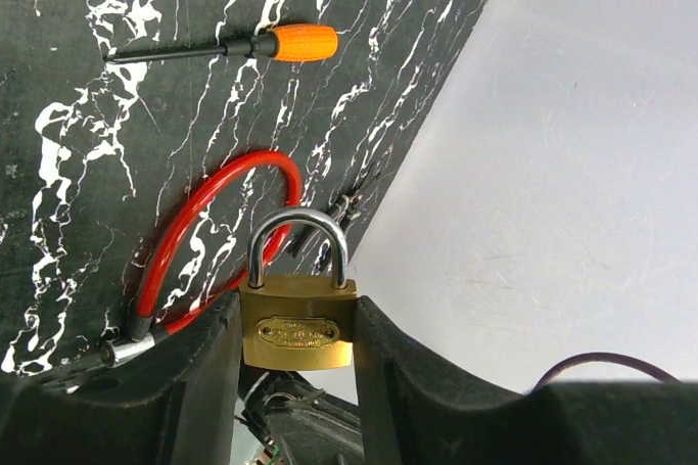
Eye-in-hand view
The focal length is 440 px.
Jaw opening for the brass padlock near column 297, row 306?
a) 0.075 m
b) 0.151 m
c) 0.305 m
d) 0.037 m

d)

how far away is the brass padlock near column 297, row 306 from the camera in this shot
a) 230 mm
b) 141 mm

b)

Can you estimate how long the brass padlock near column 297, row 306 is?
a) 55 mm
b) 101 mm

a)

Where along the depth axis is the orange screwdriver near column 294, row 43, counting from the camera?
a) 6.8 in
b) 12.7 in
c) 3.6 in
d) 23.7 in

b)

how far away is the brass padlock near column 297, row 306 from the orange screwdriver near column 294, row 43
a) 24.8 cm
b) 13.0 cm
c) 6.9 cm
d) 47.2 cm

a)

